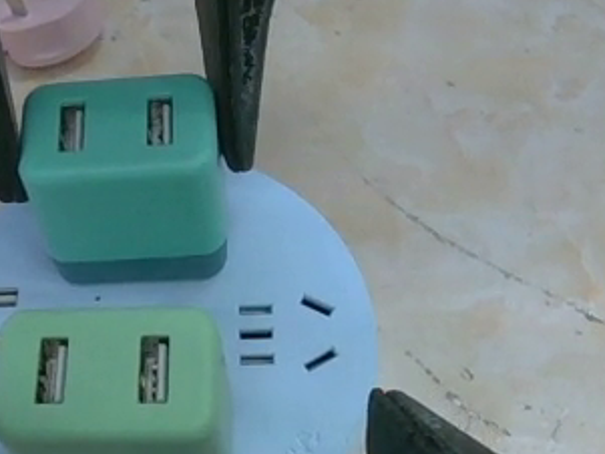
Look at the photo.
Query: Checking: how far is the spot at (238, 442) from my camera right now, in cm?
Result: 18.6 centimeters
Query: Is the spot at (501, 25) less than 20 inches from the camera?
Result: yep
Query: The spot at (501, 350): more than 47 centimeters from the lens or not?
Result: nope
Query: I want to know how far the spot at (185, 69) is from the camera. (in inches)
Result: 11.6 inches
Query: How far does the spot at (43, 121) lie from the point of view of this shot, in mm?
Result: 172 millimeters
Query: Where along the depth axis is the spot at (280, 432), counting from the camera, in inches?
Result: 7.4 inches
